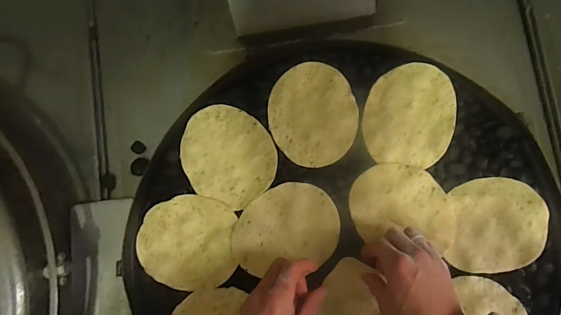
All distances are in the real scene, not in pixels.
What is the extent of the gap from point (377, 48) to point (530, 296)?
14.60 inches

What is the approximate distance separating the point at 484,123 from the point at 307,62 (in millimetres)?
248

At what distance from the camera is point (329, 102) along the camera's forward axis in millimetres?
491

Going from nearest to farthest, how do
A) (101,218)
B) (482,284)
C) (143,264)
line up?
(482,284) < (143,264) < (101,218)

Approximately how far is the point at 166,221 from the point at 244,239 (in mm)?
105

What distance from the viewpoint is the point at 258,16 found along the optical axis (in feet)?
1.693

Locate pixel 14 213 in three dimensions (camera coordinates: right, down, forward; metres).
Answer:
(-0.305, 0.065, 0.466)

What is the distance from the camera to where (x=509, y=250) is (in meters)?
0.430

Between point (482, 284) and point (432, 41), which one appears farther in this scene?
point (432, 41)

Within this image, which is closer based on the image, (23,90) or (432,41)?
(432,41)

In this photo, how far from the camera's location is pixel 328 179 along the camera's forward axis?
48.8 centimetres

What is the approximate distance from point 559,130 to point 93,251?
68.5 cm

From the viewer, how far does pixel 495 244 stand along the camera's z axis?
43.7 cm

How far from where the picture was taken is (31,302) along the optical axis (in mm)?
447

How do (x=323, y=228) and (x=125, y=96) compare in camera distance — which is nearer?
(x=323, y=228)

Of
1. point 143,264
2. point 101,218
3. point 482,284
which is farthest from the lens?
point 101,218

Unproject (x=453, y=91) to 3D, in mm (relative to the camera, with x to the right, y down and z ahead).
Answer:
(226, -86, 454)

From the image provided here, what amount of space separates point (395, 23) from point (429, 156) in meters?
0.221

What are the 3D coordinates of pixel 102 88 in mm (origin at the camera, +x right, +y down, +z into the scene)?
(-267, -106, 594)

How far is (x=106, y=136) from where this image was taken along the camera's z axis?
0.584 m

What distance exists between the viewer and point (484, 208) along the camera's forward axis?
1.461 feet

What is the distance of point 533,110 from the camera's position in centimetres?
49.8

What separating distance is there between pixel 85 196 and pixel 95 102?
0.143 metres
